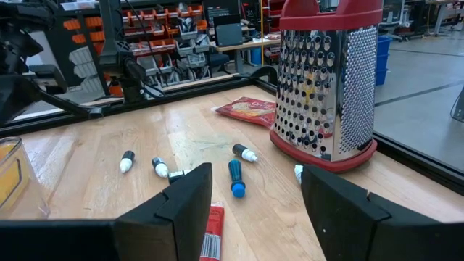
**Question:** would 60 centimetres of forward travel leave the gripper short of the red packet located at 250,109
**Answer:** No

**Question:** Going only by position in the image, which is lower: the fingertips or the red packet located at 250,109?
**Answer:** The fingertips

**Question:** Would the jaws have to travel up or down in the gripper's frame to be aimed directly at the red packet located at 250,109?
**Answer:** Down

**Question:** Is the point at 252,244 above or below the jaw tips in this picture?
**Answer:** Below

